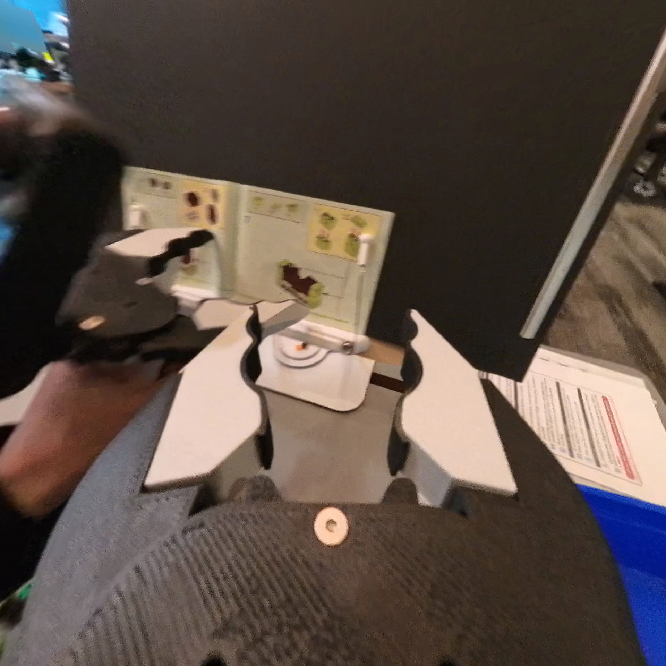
Could you estimate how far the printed paper sheet at <576, 414> is from the camera? Tell me briefly.
Answer: Looks like 36.5 centimetres.
Guess how far pixel <162, 217> is from the lens. Tell me briefly.
Answer: Maybe 27.1 centimetres.
Find the distance between the dark panel at <360, 108> and the camera. Tell me briefly.
Answer: About 19.7 centimetres.
